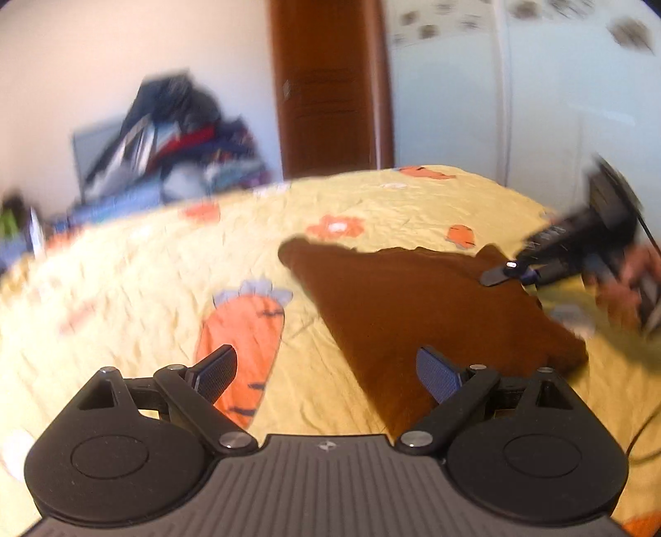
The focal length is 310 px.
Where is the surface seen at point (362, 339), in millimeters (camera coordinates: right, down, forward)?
(29, 55, 249)

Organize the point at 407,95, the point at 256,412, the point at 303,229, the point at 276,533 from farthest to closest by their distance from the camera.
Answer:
the point at 407,95, the point at 303,229, the point at 256,412, the point at 276,533

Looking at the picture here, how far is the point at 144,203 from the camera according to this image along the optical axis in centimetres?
86.4

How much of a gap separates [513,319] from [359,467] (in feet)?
0.732

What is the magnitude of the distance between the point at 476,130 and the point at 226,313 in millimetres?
1097

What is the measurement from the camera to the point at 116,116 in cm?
176.0

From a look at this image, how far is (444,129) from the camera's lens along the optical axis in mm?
1152

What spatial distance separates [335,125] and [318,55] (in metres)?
0.665

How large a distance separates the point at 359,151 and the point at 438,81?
65.04 inches

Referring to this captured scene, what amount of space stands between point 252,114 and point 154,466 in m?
2.585

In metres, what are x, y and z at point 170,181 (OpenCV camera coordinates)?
(-1.010, -0.584, 1.734)

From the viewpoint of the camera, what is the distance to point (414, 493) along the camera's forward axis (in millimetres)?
44

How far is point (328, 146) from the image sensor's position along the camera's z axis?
100.24 inches

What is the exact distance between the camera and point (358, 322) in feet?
0.872

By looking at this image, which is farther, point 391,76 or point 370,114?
point 370,114

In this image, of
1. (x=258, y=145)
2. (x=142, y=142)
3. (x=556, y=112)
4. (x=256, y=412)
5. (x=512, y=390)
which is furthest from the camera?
(x=258, y=145)

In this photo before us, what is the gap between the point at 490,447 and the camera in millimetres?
52

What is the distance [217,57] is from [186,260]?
2300 millimetres

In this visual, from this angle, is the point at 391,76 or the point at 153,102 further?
the point at 153,102

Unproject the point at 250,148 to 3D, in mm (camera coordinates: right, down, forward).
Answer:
(-568, -920, 2103)

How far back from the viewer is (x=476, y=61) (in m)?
0.827

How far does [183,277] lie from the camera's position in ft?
1.291

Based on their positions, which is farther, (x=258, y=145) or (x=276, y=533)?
(x=258, y=145)
